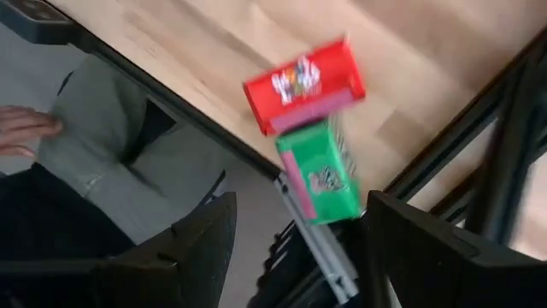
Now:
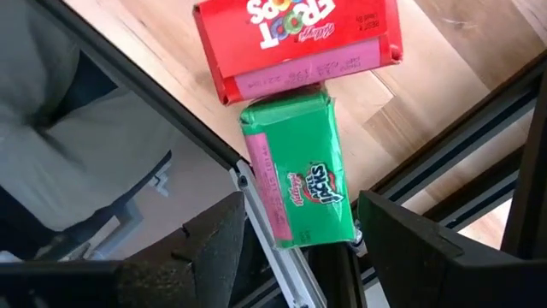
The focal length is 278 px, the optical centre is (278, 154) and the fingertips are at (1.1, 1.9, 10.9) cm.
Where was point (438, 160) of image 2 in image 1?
[435, 158]
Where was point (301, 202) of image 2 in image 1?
[319, 192]
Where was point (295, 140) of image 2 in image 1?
[310, 153]
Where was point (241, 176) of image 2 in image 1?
[283, 185]
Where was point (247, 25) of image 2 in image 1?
[274, 93]
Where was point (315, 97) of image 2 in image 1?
[319, 126]
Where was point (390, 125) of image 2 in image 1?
[395, 132]
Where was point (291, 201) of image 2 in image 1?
[313, 192]
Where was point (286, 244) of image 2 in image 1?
[314, 221]
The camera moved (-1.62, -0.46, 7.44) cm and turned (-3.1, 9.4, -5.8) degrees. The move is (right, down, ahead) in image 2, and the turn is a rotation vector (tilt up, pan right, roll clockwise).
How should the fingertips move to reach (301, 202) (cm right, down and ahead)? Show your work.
Match in image 1: (319, 192)
Lens distortion: small
With the camera's turn undone = (319, 192) rotated by (3.1, -9.4, 5.8) degrees = (270, 178)
Disparity in x = 270 - 301 = -31 px
Pixels from centre = 270 - 278 = -8 px
Depth = (focal length * move right - pixels from centre * move ahead) / disparity = (278 * (-1.62) - (-8) * 7.44) / (-31) = (-450.36 - (-59.52)) / (-31) = -390.84 / (-31) = 12.6 cm
Right of the camera = (x - centre x) * depth / focal length = (301 - 278) * 12.6 / 278 = 1.0 cm
Down from the camera = (y - centre y) * depth / focal length = (202 - 154) * 12.6 / 278 = 2.2 cm
From the fingertips = (right, down, depth) - fingertips = (1.0, 2.2, 12.6) - (1.1, 1.9, 10.9) = (-0.1, 0.3, 1.7) cm
Would closing now pinch that exact spot? maybe
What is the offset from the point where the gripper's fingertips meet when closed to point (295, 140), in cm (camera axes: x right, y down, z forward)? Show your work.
Match in image 1: (310, 153)
Lens distortion: small
With the camera's turn undone = (310, 153) rotated by (3.1, -9.4, 5.8) degrees = (265, 139)
Disparity in x = 265 - 295 = -30 px
Pixels from centre = 265 - 278 = -13 px
Depth = (focal length * move right - pixels from centre * move ahead) / disparity = (278 * (-1.62) - (-13) * 7.44) / (-30) = (-450.36 - (-96.72)) / (-30) = -353.64 / (-30) = 11.8 cm
Right of the camera = (x - centre x) * depth / focal length = (295 - 278) * 11.8 / 278 = 0.7 cm
Down from the camera = (y - centre y) * depth / focal length = (140 - 154) * 11.8 / 278 = -0.6 cm
From the fingertips = (right, down, depth) - fingertips = (0.7, -0.6, 11.8) - (1.1, 1.9, 10.9) = (-0.4, -2.5, 0.9) cm
Would closing now pinch that exact spot? no
